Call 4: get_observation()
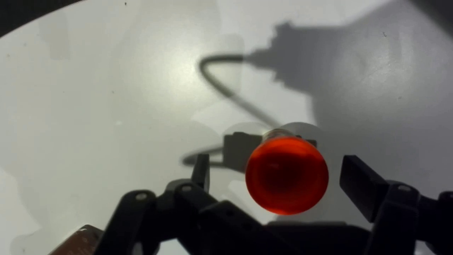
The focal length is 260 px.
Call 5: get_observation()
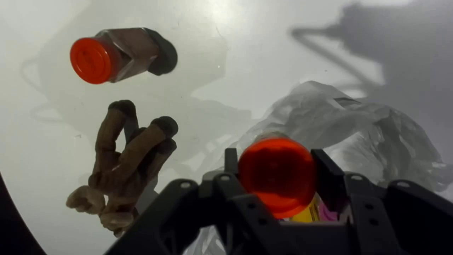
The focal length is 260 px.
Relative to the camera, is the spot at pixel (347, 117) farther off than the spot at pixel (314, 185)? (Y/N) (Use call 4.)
Y
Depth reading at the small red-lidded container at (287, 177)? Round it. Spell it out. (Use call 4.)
seventeen centimetres
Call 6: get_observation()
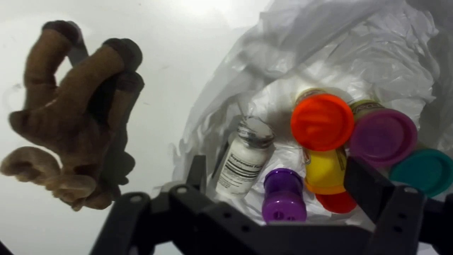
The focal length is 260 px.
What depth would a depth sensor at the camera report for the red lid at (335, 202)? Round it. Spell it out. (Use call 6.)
twenty-six centimetres
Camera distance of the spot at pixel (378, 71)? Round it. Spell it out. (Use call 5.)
twenty-nine centimetres
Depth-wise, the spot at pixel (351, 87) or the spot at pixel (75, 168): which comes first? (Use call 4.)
the spot at pixel (351, 87)
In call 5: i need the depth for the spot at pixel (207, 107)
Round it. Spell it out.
thirty-five centimetres
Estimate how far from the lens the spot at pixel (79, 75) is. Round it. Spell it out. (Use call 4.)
twenty-two centimetres
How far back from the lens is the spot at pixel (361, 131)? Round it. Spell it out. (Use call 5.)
thirty-two centimetres
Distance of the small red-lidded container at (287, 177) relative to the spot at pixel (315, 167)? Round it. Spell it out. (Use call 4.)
two centimetres
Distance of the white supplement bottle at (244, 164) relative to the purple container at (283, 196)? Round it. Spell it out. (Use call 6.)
five centimetres
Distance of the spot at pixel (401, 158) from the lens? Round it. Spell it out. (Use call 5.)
thirty-one centimetres
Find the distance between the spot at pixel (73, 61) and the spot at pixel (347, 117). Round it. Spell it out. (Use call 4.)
twenty-three centimetres
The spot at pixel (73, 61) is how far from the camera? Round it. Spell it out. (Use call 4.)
twenty-two centimetres
